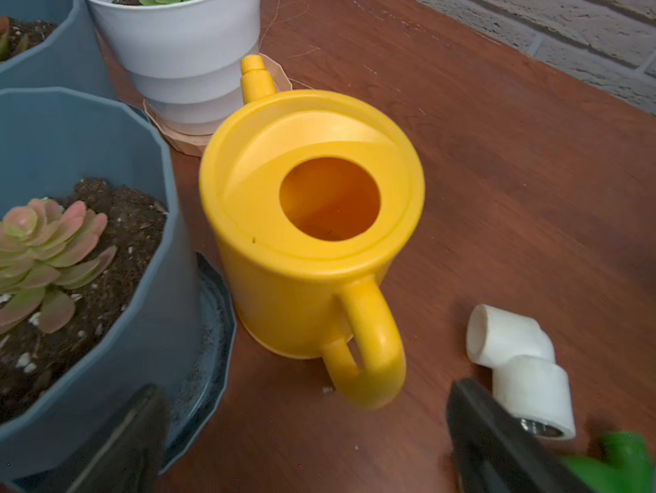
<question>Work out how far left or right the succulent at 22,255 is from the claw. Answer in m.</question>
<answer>0.118 m left</answer>
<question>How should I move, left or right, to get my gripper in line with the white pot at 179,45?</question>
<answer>Left</answer>
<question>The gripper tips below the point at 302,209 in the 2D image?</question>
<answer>Yes</answer>
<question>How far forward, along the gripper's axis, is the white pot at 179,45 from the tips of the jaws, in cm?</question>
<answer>17.6 cm</answer>
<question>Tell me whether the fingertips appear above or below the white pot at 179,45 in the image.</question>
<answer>Below</answer>
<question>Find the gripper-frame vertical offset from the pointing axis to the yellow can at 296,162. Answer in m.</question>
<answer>0.036 m up</answer>
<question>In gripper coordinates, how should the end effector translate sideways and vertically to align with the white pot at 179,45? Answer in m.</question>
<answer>0.085 m left, 0.073 m up</answer>
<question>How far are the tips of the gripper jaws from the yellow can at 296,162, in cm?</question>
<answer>8.3 cm</answer>
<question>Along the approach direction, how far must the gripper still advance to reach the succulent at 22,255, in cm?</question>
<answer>5.2 cm</answer>
